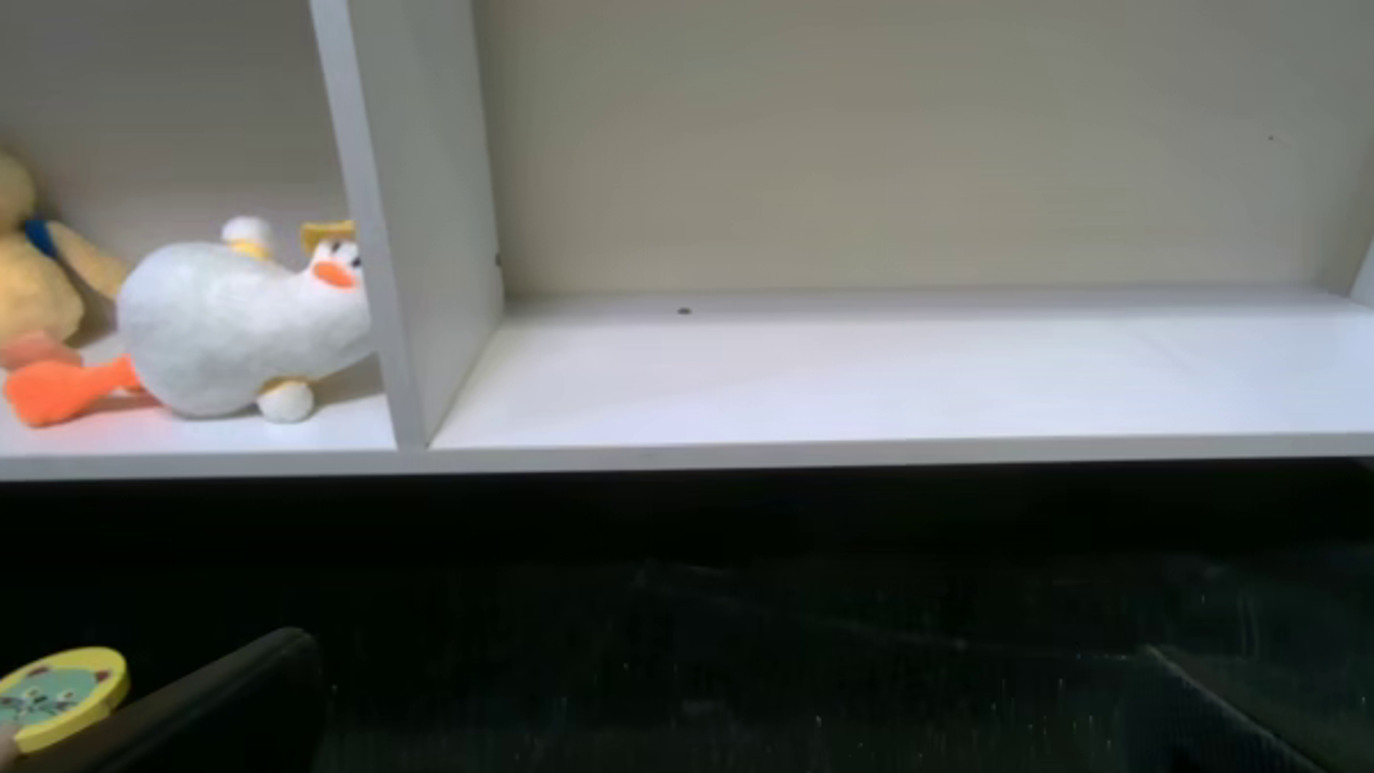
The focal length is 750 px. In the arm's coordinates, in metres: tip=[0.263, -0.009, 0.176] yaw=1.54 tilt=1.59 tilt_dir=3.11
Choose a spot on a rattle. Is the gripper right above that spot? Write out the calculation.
Rattle: at (47, 686)
Where the gripper would land: below the picture
Offset right in the picture ~ -0.266 m
Offset up in the picture ~ 0.139 m
Picture right, in the arm's axes = (cos(yaw), sin(yaw)) = (cos(1.54), sin(1.54)) = (0.031, 1.000)
Picture up, in the arm's axes = (-sin(yaw), cos(yaw)) = (-1.000, 0.031)
Move = offset right * picture right + offset up * picture up = -0.266 * (0.031, 1.000) + 0.139 * (-1.000, 0.031) = (-0.147, -0.262) m
Goal = tip + move = (0.263, -0.009) + (-0.147, -0.262) = (0.116, -0.271) m
Distance to move = sqrt((-0.147)**2 + (-0.262)**2) = 0.300 m
Lined up (within 0.02 m)? 0.300 >= 0.02, so no
